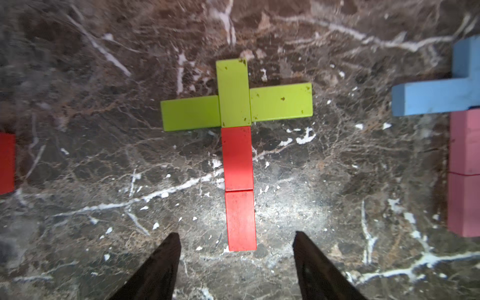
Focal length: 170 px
Taken left-right from the claw, the red block near (239, 200) is located 0.003 metres to the right.
Expressed in the hand's own frame, the displacement to the lime-green crossbar near (279, 102) is 0.042 metres to the right, 0.050 metres up and 0.100 metres forward.
In the pointing direction, the distance still to close between the jaws and the red block near (239, 200) is 0.067 metres.
